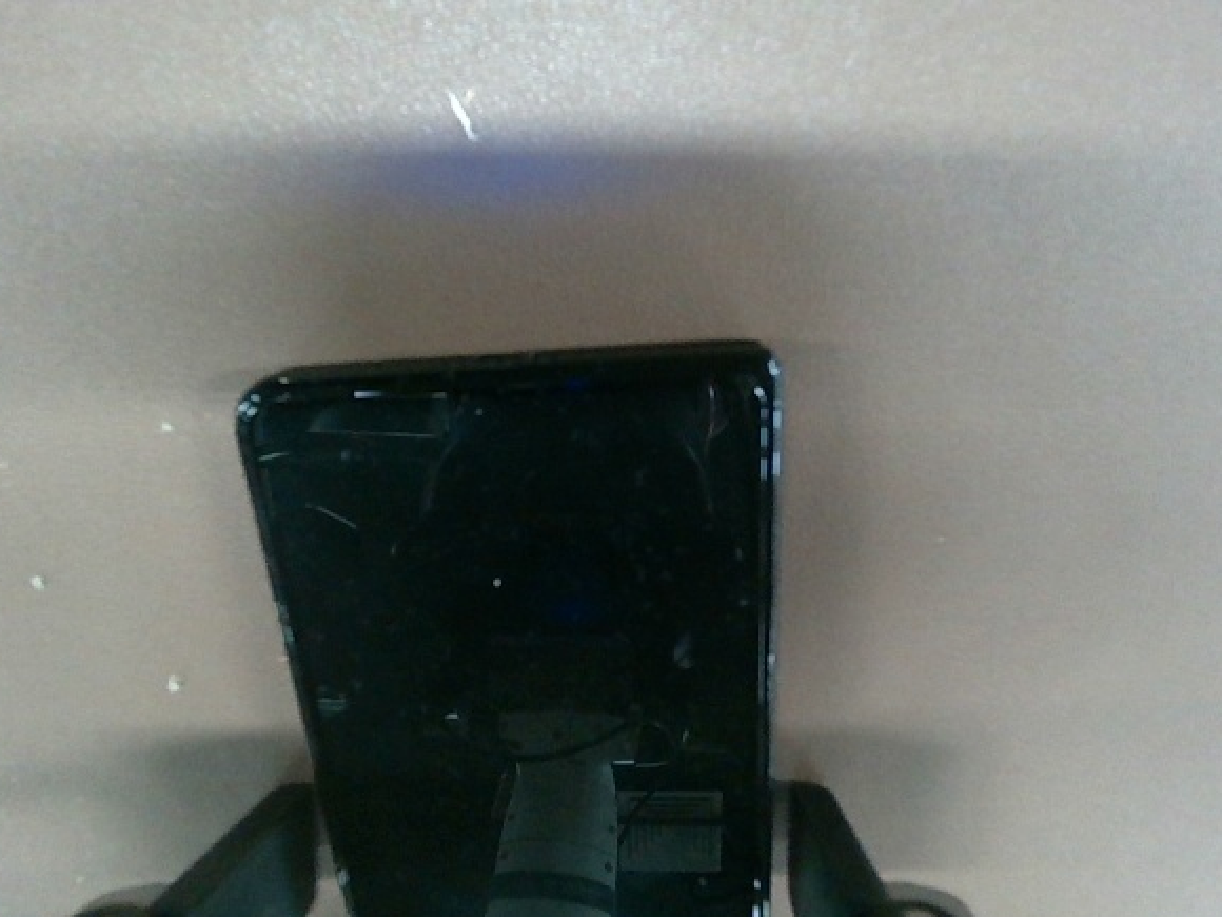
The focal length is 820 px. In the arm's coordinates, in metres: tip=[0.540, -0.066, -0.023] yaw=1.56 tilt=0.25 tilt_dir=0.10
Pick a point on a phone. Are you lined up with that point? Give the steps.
Phone: at (527, 675)
Where the gripper would land: (560, 806)
Offset right in the picture ≈ -0.003 m
Offset up in the picture ≈ 0.049 m
Picture right, in the arm's axes = (cos(yaw), sin(yaw)) = (cos(1.56), sin(1.56)) = (0.011, 1.000)
Picture up, in the arm's axes = (-sin(yaw), cos(yaw)) = (-1.000, 0.011)
Move = offset right · picture right + offset up · picture up = -0.003 · (0.011, 1.000) + 0.049 · (-1.000, 0.011) = (-0.049, -0.002) m
New position = tip + move = (0.540, -0.066) + (-0.049, -0.002) = (0.491, -0.068) m
Distance to move = √((-0.049)² + (-0.002)²) = 0.049 m
Lined up (within 0.02 m)? 0.049 ≥ 0.02, so no
